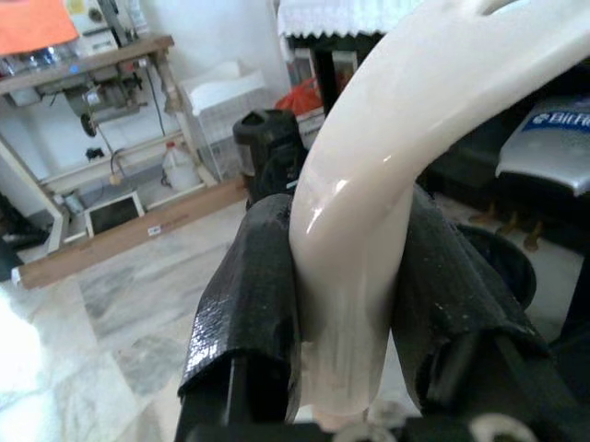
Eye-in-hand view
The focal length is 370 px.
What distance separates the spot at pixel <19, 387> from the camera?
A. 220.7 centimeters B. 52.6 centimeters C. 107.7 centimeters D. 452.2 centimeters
C.
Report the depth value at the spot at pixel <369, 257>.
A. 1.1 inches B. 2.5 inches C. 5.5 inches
B.
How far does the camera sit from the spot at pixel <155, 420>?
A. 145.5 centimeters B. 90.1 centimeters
B.
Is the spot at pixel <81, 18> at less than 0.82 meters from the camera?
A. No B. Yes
A.
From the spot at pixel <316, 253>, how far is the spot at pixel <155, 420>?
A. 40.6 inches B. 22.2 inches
A.
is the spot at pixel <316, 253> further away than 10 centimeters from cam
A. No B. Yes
A.
